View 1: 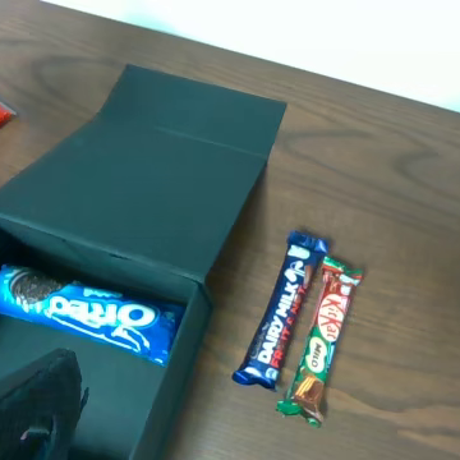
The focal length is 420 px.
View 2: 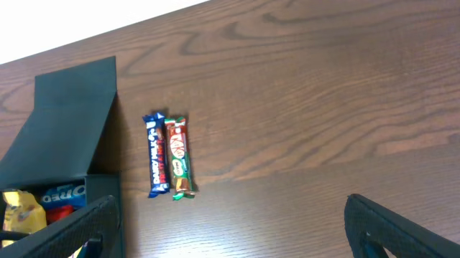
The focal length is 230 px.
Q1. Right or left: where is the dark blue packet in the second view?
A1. Left

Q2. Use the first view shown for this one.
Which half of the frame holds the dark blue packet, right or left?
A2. Right

